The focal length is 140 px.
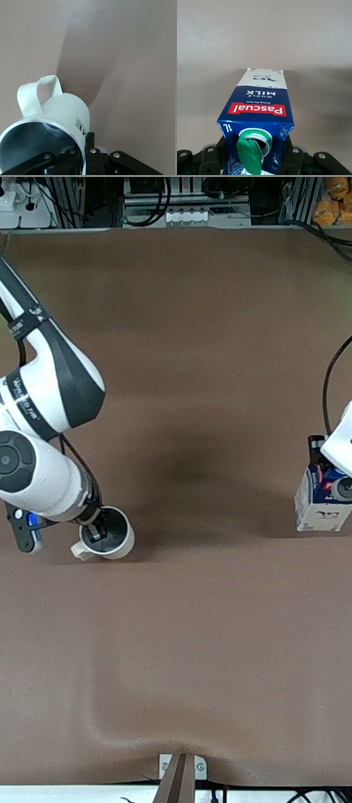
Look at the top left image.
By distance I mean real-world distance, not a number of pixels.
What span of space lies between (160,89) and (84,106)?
0.523 feet

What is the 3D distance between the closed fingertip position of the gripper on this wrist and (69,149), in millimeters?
46

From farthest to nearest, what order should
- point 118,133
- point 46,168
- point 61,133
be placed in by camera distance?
point 118,133, point 61,133, point 46,168

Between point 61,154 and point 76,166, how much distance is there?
0.053ft

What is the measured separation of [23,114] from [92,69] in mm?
146

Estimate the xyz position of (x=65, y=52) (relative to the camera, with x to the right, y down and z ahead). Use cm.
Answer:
(-3.7, -5.9, 23.7)

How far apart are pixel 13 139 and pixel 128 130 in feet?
0.686

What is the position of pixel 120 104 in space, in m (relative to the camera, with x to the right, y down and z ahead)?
(0.063, 0.033, 0.262)

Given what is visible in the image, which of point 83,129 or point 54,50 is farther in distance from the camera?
point 54,50

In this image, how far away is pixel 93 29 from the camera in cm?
22.7

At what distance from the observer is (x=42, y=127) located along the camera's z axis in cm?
20.1

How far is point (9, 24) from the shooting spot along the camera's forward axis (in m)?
0.225

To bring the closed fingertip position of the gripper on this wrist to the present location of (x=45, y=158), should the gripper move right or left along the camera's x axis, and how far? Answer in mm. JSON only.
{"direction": "left", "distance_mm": 31}

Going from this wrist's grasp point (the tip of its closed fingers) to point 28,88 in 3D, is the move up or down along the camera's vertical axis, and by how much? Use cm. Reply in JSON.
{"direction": "up", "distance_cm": 6.0}

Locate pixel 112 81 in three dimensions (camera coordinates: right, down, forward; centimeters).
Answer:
(4.5, -1.1, 25.0)

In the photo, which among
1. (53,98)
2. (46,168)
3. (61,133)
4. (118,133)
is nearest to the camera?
(46,168)

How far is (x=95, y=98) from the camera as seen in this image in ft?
0.850

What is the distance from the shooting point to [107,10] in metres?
0.219

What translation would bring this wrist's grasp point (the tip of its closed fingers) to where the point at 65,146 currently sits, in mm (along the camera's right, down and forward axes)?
(-29, 21, 33)

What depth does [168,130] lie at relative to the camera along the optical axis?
0.913 ft

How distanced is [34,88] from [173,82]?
0.788 ft

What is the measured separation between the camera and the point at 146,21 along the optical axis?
0.222 m

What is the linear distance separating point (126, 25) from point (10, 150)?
0.748 ft

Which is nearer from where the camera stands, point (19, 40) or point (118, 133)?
point (19, 40)

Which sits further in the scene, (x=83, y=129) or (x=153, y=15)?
(x=153, y=15)

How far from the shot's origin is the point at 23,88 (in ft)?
0.407

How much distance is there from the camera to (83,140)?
12.7 cm
